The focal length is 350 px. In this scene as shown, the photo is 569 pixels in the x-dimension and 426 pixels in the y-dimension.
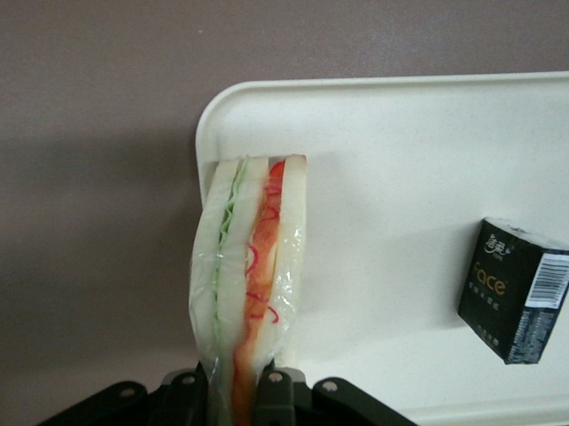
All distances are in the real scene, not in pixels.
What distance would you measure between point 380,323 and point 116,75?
224 millimetres

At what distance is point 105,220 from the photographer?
207 millimetres

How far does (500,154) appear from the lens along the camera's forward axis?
21.0 centimetres

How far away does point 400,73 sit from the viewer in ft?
0.640

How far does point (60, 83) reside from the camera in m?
0.184

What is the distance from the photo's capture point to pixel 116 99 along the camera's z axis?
189 millimetres

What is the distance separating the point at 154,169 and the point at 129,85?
0.153ft

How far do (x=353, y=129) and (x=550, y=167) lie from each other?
0.129 meters

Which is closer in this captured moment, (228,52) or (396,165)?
(228,52)

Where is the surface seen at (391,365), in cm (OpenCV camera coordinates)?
(7.6, 10.8, 25.0)

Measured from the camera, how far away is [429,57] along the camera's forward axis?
0.635 feet

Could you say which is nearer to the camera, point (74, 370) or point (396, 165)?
point (396, 165)

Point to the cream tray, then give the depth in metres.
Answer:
(400, 177), 0.210 metres

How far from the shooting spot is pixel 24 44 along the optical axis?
0.585 ft

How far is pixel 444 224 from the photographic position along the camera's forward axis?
220 millimetres

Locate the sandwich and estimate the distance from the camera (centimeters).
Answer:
[250,266], 13.0 centimeters

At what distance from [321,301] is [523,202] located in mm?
145

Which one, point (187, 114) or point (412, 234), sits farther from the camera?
point (412, 234)

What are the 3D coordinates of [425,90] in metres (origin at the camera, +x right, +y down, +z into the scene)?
(0.080, -0.073, 0.197)
